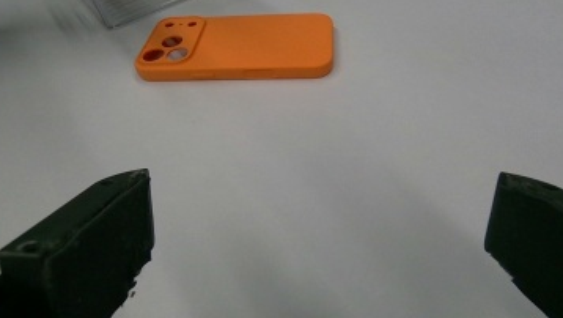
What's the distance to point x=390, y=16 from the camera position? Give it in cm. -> ~29.4 cm
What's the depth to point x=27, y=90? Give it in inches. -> ~10.9 in
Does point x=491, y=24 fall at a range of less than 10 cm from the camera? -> no
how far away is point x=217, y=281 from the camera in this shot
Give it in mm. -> ~163 mm
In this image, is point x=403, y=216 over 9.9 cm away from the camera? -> yes
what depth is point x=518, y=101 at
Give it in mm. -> ~217 mm
